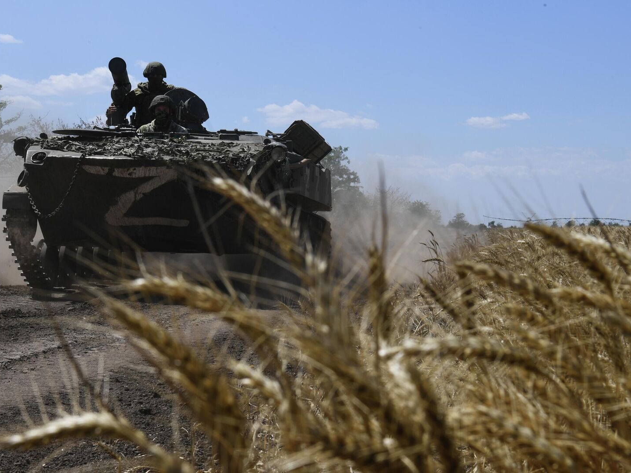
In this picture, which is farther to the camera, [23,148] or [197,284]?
[23,148]

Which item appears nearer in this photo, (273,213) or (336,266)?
(273,213)

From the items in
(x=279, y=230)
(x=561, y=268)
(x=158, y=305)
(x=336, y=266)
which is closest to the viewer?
(x=279, y=230)

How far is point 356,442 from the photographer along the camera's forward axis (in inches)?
40.9

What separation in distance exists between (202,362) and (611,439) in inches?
23.4

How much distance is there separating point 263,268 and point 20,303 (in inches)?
124

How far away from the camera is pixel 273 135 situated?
11.5m

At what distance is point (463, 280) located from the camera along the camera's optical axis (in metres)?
1.72

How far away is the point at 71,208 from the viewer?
366 inches

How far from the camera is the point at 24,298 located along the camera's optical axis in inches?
368

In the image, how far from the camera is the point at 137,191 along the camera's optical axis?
897 centimetres

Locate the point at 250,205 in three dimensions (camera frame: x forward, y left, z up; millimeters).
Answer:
(1104, 92, 44)

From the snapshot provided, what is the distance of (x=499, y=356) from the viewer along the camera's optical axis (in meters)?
1.13

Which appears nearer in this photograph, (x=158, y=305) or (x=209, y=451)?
(x=209, y=451)

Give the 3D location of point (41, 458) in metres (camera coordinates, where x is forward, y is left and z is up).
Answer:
(3.49, 1.23, -1.00)

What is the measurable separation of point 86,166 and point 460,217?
586 cm

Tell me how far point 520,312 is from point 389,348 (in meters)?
0.37

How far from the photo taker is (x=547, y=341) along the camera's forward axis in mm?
1320

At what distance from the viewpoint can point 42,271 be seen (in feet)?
32.9

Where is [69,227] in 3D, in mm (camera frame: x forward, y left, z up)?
(9544, 3017, 110)

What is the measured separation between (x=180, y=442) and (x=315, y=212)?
33.5 feet

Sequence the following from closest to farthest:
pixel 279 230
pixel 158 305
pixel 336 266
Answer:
pixel 279 230 < pixel 336 266 < pixel 158 305

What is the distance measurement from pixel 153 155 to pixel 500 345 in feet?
26.4
